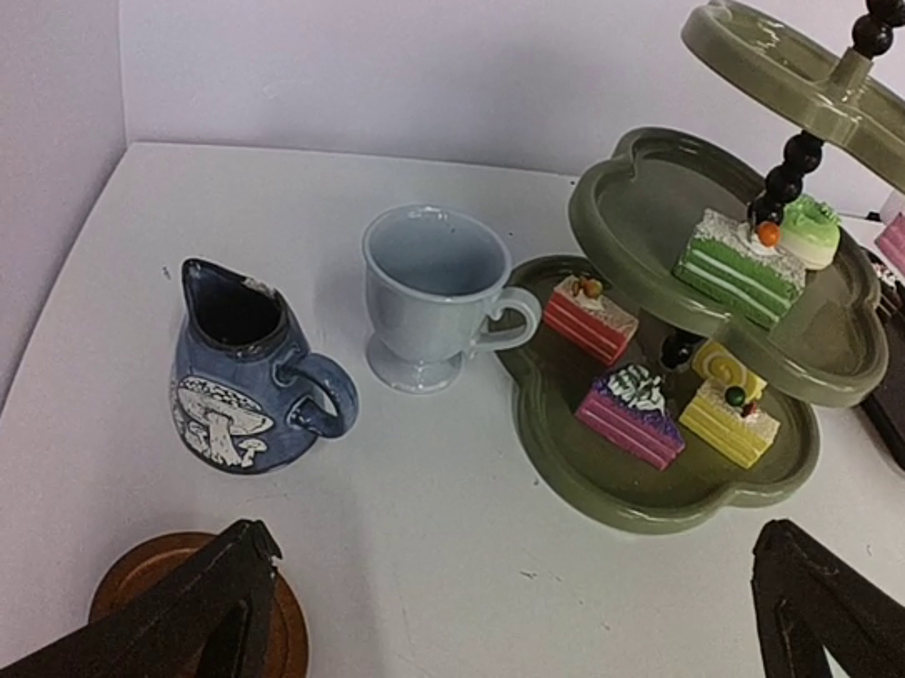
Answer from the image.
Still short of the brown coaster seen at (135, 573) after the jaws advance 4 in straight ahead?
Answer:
No.
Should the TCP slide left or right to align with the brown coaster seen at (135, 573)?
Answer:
left
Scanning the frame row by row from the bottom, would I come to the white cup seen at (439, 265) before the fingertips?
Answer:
No.
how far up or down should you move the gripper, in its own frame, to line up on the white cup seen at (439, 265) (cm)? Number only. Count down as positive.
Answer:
6
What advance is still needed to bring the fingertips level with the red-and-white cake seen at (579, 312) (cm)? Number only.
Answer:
29
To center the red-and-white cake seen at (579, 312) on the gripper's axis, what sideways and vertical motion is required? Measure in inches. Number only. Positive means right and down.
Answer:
2, 4
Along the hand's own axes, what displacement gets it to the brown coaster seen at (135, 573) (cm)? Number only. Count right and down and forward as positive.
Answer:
-18, 13, 6
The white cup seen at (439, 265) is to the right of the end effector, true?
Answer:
No.
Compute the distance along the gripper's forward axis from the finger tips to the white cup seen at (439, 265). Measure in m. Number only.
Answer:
0.26
